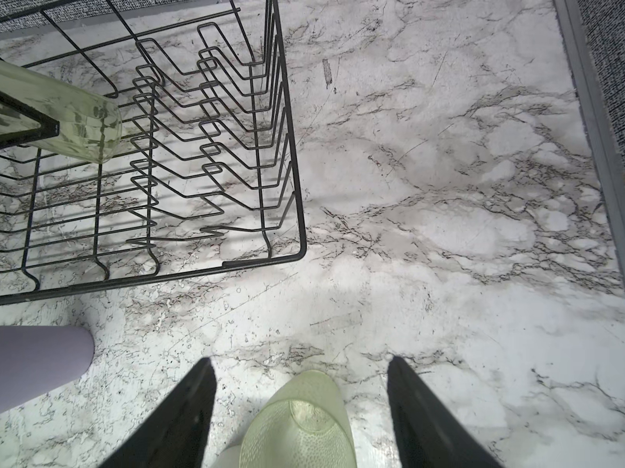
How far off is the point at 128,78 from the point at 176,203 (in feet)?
0.76

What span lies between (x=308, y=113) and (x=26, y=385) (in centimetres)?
41.4

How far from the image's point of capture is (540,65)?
0.33 meters

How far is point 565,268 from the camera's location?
28.5cm

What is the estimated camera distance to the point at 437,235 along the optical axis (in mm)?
304

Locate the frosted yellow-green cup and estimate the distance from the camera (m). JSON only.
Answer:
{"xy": [300, 421], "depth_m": 0.180}

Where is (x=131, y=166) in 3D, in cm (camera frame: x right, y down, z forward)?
(-26.6, -9.3, 36.8)

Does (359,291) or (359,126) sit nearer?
(359,291)

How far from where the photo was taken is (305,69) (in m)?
0.37

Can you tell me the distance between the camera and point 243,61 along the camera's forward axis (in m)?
0.38

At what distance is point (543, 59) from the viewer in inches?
12.95

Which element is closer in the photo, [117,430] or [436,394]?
[436,394]

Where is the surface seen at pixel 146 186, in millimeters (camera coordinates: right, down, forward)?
(-230, -62, 348)

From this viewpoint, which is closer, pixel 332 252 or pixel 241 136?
pixel 332 252

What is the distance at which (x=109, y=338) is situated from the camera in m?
0.32

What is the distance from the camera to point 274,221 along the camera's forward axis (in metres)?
0.33

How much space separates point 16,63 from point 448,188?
2.460 ft

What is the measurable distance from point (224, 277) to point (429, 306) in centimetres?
23.7
